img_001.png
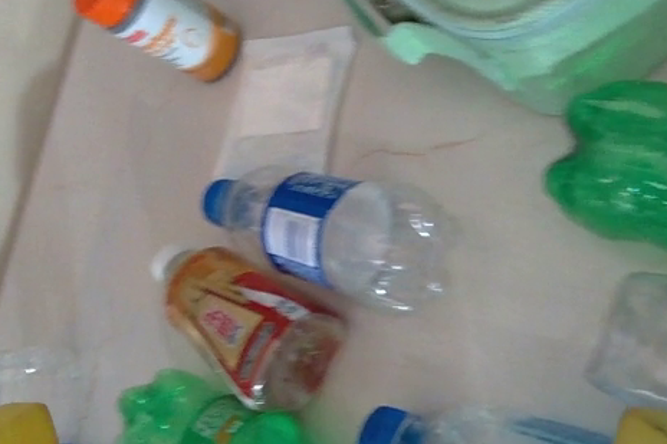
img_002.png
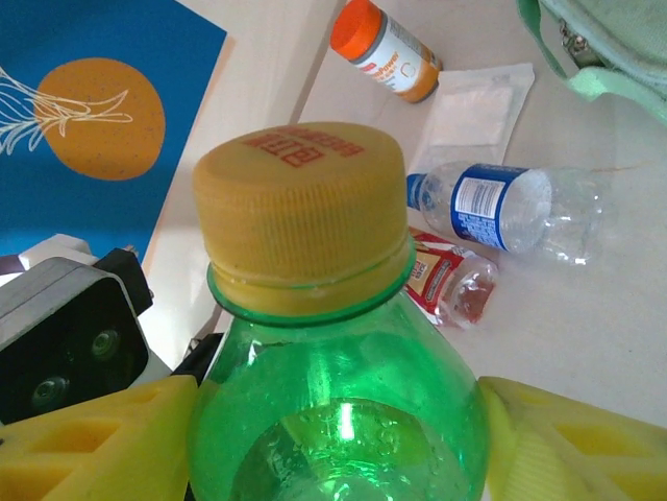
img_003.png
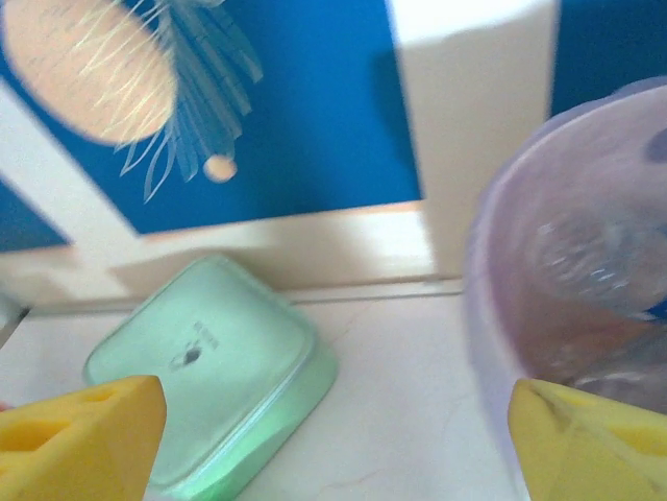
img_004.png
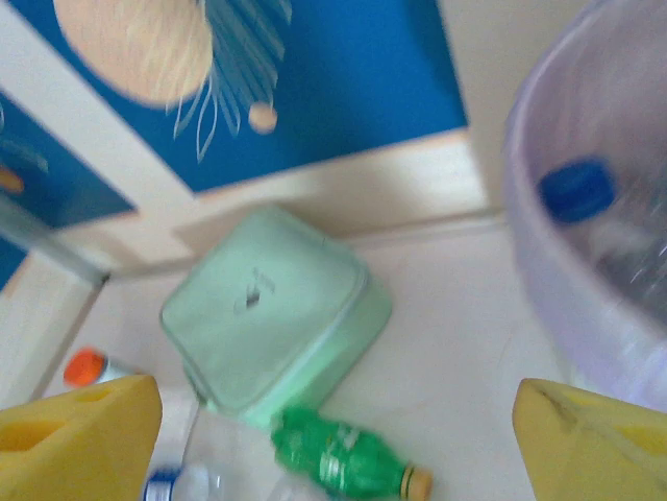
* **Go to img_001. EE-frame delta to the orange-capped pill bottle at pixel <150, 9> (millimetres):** left 118; up 37; forward 317
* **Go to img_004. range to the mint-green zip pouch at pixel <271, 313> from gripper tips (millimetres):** 390
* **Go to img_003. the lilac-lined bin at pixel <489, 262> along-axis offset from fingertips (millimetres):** 97
